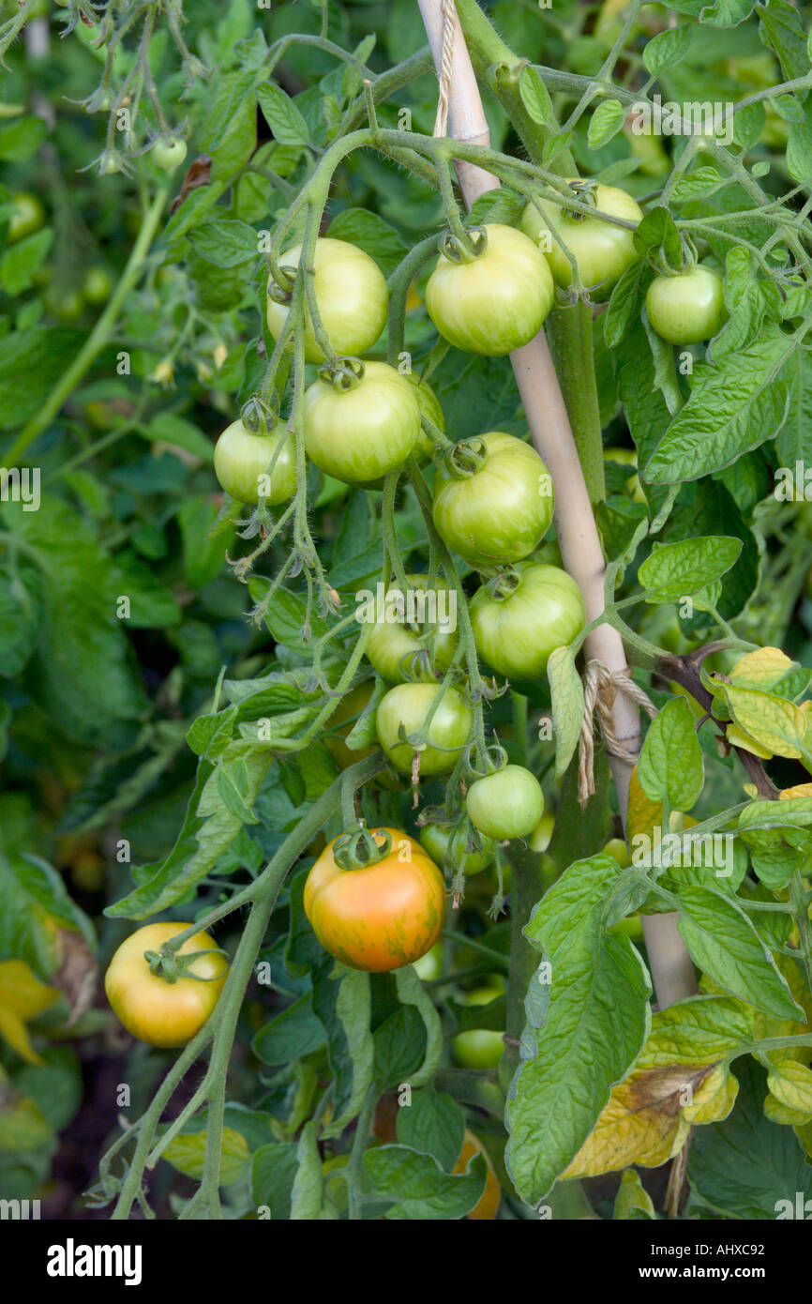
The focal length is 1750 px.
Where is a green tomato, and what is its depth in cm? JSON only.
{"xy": [495, 502], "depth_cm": 65.2}
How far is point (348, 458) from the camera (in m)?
0.630
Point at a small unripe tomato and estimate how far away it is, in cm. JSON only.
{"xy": [377, 905], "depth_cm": 69.0}
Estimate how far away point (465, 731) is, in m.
0.689
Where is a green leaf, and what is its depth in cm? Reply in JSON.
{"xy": [572, 1025], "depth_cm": 65.0}
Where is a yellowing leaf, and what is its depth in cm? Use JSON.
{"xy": [669, 1086], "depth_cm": 69.1}
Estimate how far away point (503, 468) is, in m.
0.659
